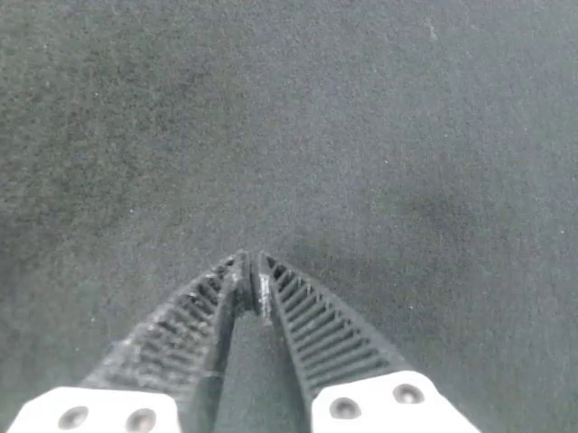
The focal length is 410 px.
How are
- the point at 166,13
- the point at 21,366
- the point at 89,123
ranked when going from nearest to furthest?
the point at 21,366
the point at 89,123
the point at 166,13

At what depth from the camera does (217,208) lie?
174 millimetres

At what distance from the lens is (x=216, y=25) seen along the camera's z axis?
0.20 metres

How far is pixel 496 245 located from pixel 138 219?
0.17 meters

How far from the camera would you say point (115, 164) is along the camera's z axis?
0.556ft

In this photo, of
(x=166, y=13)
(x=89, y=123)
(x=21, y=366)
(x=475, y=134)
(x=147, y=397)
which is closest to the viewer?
(x=147, y=397)

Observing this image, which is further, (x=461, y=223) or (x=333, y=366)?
(x=461, y=223)

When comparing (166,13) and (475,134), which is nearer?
(166,13)

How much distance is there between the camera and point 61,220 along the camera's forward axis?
6.24 inches

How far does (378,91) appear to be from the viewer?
212 millimetres

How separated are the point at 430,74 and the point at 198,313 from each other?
186 mm

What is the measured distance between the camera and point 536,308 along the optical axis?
0.646 feet

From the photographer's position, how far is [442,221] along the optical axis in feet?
0.65

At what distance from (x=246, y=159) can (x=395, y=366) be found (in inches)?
4.78

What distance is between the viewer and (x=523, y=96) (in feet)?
0.77

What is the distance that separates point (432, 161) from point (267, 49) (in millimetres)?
100

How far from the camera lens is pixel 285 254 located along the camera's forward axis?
175mm

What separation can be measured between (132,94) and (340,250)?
0.377 ft

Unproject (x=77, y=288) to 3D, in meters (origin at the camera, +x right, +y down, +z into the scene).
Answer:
(-0.082, 0.027, 0.153)

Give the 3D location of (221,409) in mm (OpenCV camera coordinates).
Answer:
(-28, 72, 153)

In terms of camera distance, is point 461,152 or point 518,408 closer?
point 518,408

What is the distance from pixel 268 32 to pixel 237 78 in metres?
0.03

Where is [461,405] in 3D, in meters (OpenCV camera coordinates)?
(0.071, 0.081, 0.175)
